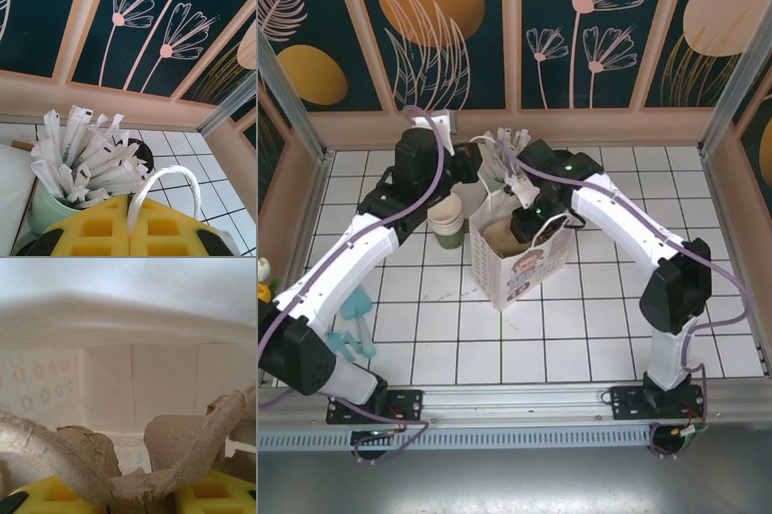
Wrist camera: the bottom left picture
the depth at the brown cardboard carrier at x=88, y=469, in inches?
about 2.3 in
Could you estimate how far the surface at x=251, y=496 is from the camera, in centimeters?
about 5.8 cm
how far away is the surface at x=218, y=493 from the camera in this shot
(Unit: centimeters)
about 6.8 cm
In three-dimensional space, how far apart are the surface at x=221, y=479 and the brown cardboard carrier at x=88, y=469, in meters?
about 0.042 m
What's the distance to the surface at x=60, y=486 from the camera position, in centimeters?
about 7.0 cm
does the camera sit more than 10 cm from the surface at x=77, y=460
no
